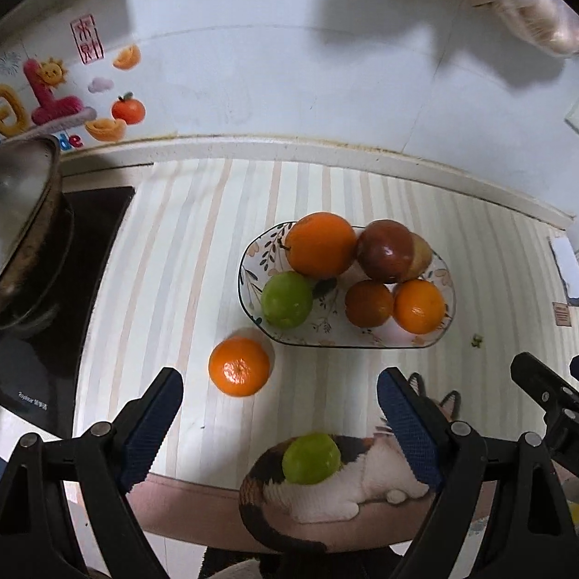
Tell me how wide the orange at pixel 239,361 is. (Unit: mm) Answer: approx. 62 millimeters
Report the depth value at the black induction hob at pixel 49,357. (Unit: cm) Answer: approx. 29.6 centimeters
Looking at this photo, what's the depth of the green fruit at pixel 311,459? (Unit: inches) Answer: approx. 9.4 inches
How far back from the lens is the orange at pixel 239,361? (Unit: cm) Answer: approx. 26.9 centimeters
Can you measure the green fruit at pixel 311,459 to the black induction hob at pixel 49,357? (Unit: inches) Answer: approx. 14.4 inches
